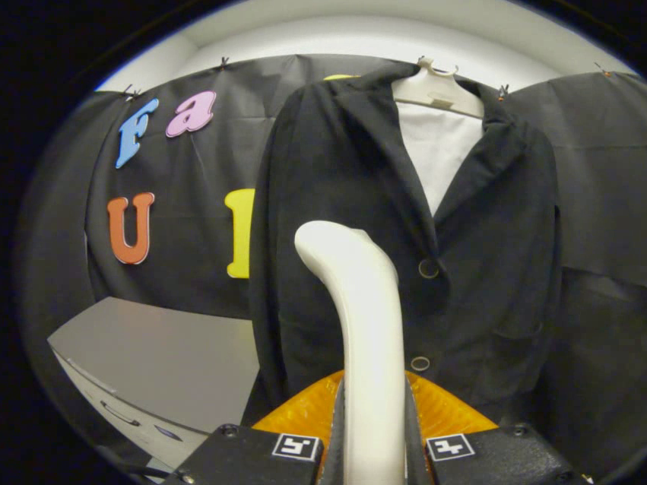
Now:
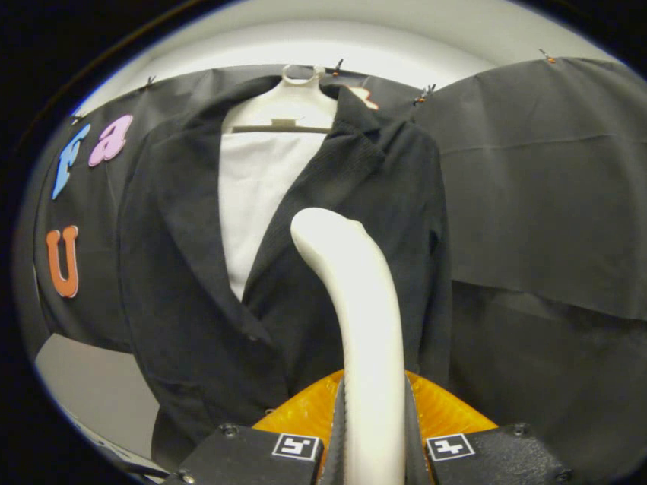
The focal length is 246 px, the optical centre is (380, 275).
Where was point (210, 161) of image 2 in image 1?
[394, 120]
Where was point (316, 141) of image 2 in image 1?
[477, 123]
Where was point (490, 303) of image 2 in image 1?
[574, 284]
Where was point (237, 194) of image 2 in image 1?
[419, 152]
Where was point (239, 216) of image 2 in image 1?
[423, 170]
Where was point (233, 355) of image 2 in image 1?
[408, 290]
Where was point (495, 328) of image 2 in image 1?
[578, 308]
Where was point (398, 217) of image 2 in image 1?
[538, 190]
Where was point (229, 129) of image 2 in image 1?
[395, 100]
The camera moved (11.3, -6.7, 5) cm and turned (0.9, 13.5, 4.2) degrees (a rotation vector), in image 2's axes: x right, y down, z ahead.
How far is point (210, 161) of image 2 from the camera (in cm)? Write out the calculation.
In image 1: (394, 120)
Lens distortion: too large to triangulate
Depth by eye ≈ 17.1 cm
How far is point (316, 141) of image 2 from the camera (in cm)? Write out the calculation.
In image 1: (477, 123)
Lens distortion: too large to triangulate
Depth by eye ≈ 20.9 cm
